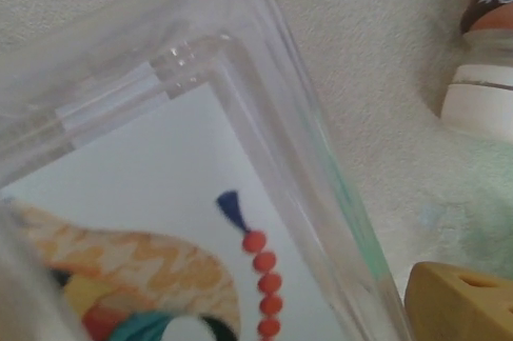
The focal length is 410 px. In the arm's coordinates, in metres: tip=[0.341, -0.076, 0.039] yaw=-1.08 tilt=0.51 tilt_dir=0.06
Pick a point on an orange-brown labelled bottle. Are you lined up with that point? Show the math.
Orange-brown labelled bottle: at (512, 1)
Where the gripper would land: (215, 284)
Gap right in the image ≈ 0.074 m
Gap up in the image ≈ 0.069 m
Image right, in the arm's axes = (cos(yaw), sin(yaw)) = (cos(-1.08), sin(-1.08)) = (0.471, -0.882)
Image up, in the arm's axes = (-sin(yaw), cos(yaw)) = (0.882, 0.471)
Move = gap right * image right + gap up * image up = 0.074 * (0.471, -0.882) + 0.069 * (0.882, 0.471) = (0.096, -0.033) m
New position = tip + move = (0.341, -0.076) + (0.096, -0.033) = (0.437, -0.109) m
Length of the move = sqrt(0.096^2 + (-0.033)^2) = 0.102 m
Lined up (within 0.02 m)? 0.102 >= 0.02, so no
